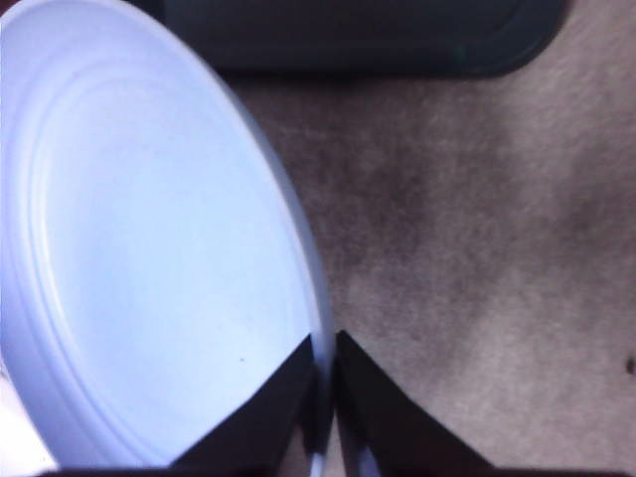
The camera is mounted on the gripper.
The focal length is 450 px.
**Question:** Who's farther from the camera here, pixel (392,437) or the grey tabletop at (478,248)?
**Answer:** The grey tabletop at (478,248).

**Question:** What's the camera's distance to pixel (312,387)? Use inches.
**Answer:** 3.6 inches.

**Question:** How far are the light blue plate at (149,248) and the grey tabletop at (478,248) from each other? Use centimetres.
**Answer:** 12.2 centimetres.

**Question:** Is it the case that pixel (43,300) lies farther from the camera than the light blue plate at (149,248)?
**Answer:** Yes.

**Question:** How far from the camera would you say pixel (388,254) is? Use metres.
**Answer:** 0.183 metres.

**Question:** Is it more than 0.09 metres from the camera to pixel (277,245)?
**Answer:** Yes.

